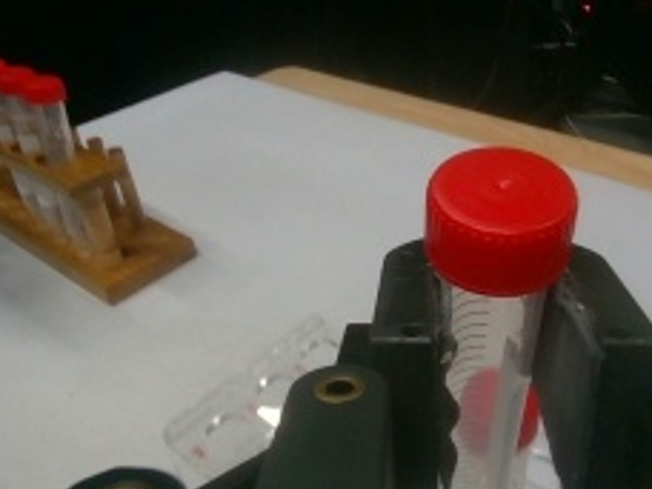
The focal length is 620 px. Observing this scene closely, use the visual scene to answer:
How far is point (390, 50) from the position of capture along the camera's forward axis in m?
1.743

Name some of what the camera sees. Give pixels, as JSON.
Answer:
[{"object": "clear red-capped plastic tube", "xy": [499, 333]}]

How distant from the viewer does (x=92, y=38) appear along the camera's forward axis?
130.0cm

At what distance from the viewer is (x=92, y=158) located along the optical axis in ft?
1.305

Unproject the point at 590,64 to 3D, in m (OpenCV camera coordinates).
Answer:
(0.890, -0.612, 1.995)

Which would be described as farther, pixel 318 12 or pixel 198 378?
pixel 318 12

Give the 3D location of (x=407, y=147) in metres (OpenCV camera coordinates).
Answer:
(0.074, -0.087, 0.557)

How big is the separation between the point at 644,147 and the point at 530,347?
1955mm

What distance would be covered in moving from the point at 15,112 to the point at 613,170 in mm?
449

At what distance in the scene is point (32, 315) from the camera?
16.43 inches

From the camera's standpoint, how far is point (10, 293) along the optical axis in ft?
1.451

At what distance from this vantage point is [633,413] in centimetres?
6.8

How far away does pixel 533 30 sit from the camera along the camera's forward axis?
178.2 cm

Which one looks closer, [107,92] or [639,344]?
[639,344]

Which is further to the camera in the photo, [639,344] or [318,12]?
[318,12]

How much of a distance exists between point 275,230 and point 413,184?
0.117m

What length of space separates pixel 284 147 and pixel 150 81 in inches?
36.92

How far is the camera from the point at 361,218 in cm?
46.7
